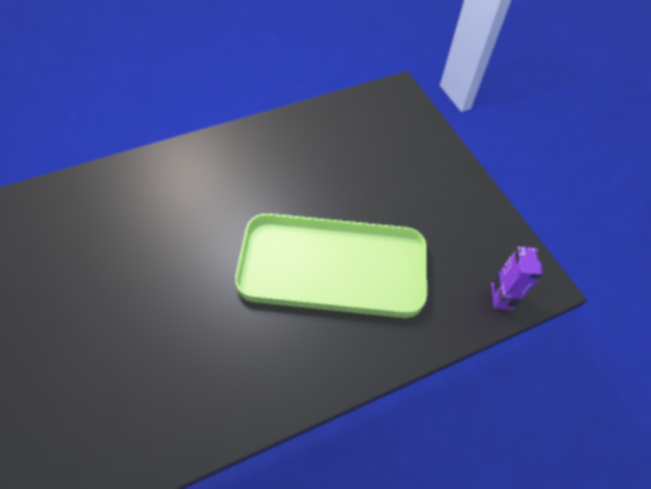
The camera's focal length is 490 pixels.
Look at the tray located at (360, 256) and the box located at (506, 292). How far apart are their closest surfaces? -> 12.9 cm
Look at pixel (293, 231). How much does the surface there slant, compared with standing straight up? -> 89 deg
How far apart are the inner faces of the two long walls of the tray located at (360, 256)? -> 17.8 cm
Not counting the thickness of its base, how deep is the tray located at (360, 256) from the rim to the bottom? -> 2.2 cm
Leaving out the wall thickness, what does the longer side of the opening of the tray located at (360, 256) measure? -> 34.7 cm
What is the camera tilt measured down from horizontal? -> 58 deg
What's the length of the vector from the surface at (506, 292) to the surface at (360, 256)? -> 27.5 cm
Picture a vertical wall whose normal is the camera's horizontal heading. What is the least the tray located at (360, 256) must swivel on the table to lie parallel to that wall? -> 6 deg
